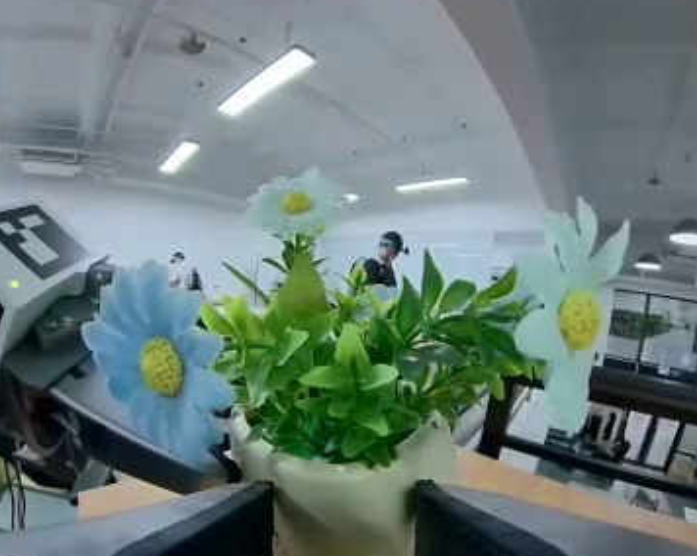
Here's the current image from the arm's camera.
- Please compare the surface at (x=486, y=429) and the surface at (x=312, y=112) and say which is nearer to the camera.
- The closer one is the surface at (x=486, y=429).
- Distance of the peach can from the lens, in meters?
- This photo doesn't show any peach can.
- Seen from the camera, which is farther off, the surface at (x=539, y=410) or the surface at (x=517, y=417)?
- The more distant is the surface at (x=539, y=410).
